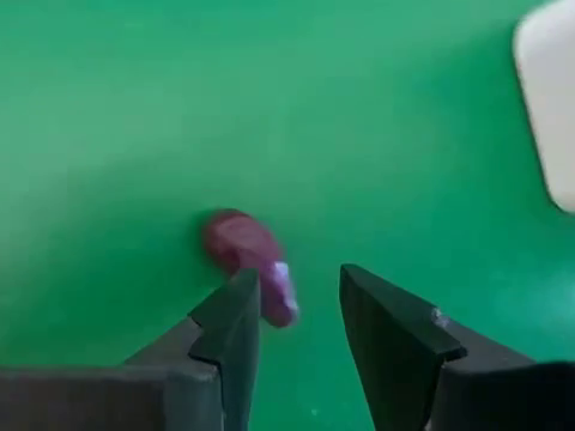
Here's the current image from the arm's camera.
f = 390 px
[request] Determine the additional camera distance of point column 338, row 32 over point column 252, row 255. Tell me briefly.
[reply] Something like 0.039 m.
[request] Which is nearer in depth, point column 116, row 204 or point column 349, row 213? Answer in a sentence.
[reply] The closer one is point column 116, row 204.
[request] Which one's nearer, point column 278, row 64 or point column 235, row 321? Answer in a sentence.
[reply] Point column 235, row 321 is nearer the lens.
[request] Between point column 338, row 32 and point column 278, row 64, how far is it? Tell me briefly.
[reply] ~0.038 m
[request] how far point column 349, row 213 from point column 235, row 321
Tell me briefly.
[reply] About 0.133 m, straight-line.
[request] If I'm looking through this camera, how far away is point column 197, row 58? Answer in a sentence.
[reply] Its depth is about 0.165 m.
